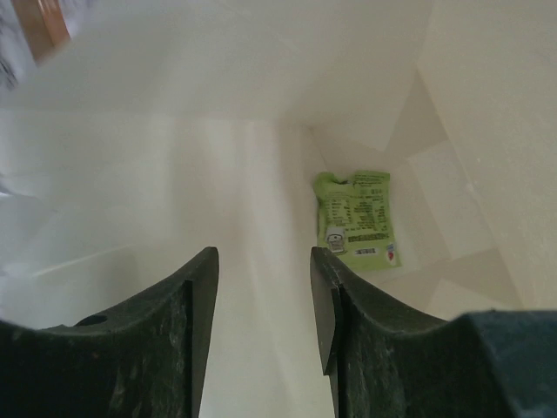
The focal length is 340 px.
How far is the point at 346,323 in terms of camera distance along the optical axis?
0.256ft

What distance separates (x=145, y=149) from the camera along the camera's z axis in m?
0.241

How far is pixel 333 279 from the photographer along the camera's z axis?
0.334 ft

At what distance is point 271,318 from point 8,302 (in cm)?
16.9

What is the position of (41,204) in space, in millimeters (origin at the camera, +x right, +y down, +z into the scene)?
(-135, -4, 192)

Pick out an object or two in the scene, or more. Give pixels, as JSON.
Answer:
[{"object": "green packet", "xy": [359, 218]}]

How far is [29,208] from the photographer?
187mm

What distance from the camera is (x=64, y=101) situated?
0.211 metres

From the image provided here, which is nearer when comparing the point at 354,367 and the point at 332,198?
the point at 354,367

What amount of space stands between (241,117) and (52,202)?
0.164 m

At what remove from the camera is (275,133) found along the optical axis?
328 millimetres

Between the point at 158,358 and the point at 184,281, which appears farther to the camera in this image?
the point at 184,281

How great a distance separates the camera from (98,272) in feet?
0.659

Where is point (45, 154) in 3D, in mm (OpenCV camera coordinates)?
(-138, -33, 200)

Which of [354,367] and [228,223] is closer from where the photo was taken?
[354,367]

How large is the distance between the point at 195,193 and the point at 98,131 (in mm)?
76

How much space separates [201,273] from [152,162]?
0.154m

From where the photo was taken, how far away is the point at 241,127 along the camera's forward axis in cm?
30.2
